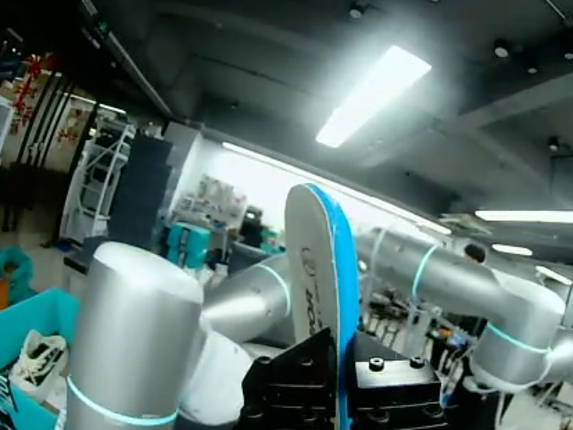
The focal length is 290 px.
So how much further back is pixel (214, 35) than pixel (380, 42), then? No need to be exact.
About 0.7 metres
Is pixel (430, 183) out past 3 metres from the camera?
Yes
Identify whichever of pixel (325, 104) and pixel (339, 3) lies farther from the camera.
Pixel (325, 104)
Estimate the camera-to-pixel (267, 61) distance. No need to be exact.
About 3.0 metres
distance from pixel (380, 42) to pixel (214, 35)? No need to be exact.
About 1.8 metres
